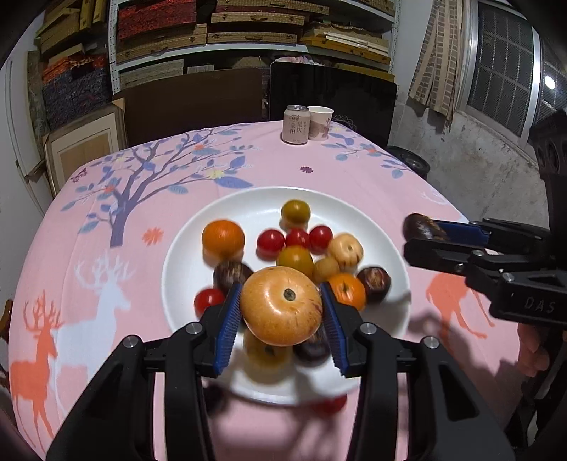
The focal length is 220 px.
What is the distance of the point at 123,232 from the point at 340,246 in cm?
30.3

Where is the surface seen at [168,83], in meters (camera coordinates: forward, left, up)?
(0.889, 0.630, 0.847)

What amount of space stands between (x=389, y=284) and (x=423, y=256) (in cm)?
11.1

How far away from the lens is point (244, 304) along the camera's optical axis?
10.3 centimetres

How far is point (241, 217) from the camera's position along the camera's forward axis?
281 mm

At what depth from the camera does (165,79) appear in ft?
2.85

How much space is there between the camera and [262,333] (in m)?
0.10

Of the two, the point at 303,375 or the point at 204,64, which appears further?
the point at 204,64

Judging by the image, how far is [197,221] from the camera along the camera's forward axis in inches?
9.63

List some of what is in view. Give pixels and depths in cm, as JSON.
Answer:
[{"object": "orange-yellow fruit", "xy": [282, 310], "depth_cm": 9.6}]

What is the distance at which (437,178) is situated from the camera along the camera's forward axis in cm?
125.5

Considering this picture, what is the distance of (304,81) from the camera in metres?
1.07

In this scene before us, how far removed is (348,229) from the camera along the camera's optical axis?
280 mm

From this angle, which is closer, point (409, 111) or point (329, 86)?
point (329, 86)

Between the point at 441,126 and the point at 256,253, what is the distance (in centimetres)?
161.4

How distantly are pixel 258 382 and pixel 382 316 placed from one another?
13.9 centimetres

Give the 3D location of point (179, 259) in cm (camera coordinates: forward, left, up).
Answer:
(21.2, 10.6, -2.7)
